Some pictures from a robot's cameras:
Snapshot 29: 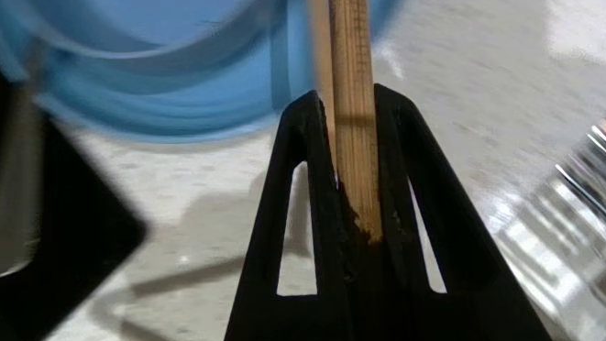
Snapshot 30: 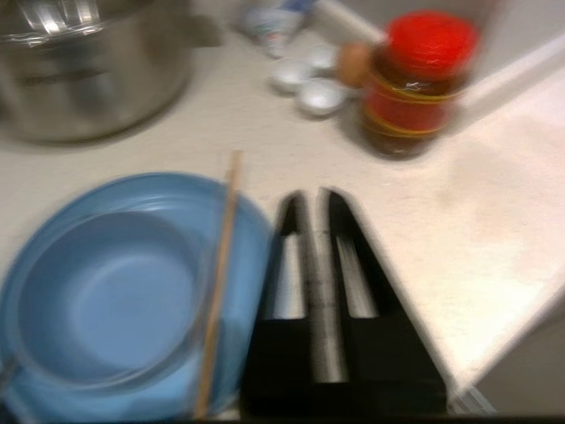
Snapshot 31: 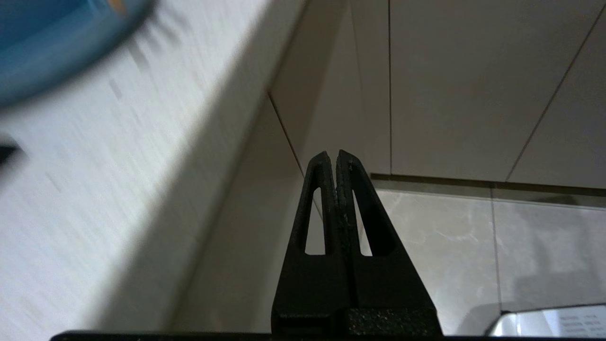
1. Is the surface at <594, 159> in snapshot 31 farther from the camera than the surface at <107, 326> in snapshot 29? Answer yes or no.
Yes
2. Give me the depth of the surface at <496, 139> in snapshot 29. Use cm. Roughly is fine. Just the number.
25
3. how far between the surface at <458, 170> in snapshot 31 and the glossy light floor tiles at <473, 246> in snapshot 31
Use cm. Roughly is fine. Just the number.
22
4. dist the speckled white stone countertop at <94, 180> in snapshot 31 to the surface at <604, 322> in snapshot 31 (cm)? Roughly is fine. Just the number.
80
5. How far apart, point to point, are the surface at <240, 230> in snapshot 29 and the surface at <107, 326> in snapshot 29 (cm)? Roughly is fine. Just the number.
7
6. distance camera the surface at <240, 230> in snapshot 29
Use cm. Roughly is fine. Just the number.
26
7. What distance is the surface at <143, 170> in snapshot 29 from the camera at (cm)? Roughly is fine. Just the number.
27
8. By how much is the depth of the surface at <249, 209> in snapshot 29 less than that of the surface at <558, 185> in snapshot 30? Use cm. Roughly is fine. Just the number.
6
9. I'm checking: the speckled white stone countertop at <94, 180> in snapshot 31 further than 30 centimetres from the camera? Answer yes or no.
No
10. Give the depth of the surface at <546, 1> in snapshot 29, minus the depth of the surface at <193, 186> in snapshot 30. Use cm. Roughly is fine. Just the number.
-5
